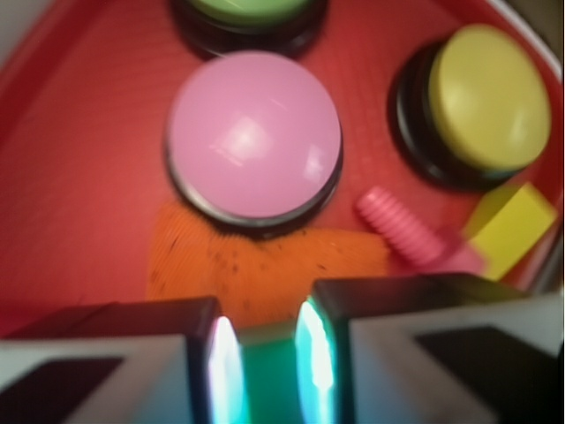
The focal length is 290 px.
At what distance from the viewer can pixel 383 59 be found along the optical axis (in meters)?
0.160

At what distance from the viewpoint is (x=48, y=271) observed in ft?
0.484

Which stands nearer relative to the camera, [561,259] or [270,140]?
[270,140]

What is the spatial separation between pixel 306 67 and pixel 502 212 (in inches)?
5.06

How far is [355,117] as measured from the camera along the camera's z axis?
0.157 metres

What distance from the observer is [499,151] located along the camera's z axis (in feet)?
0.424

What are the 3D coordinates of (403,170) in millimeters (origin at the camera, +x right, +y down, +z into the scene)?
(74, -25, 158)

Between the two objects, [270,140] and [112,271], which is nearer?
[270,140]

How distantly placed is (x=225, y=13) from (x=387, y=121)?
0.325 feet

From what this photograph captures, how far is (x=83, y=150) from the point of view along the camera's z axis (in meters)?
0.151

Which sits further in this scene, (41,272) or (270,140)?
(41,272)

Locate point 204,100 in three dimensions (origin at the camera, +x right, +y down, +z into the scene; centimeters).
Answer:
(-2.6, -4.7, 11.7)

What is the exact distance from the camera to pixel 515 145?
12.9 centimetres

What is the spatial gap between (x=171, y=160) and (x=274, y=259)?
6.2cm

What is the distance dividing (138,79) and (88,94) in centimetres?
2.8

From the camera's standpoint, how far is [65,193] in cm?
15.0

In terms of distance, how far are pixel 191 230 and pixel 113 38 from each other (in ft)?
0.400

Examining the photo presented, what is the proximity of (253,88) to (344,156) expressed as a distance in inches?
2.51

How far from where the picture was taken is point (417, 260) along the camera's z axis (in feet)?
0.441

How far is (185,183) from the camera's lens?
119mm

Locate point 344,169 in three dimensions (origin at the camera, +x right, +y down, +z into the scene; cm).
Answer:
(4.1, -2.5, 15.5)
